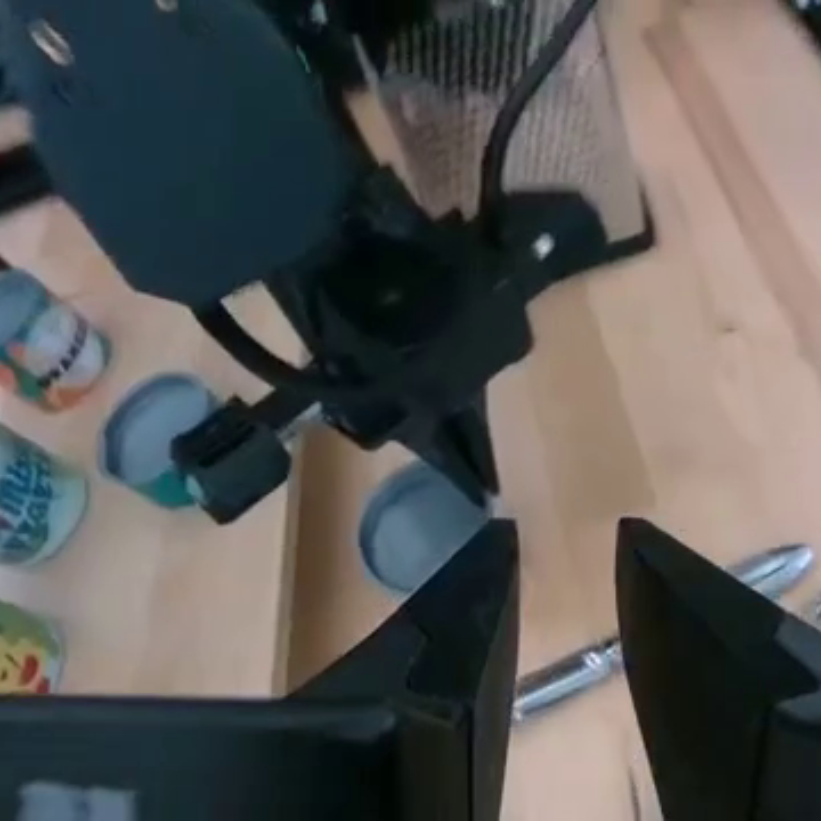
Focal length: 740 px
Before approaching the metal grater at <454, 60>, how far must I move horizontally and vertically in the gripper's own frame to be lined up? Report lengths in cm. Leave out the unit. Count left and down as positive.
[+3.0, -9.5]
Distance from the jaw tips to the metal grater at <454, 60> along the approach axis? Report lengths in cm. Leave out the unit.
27.7
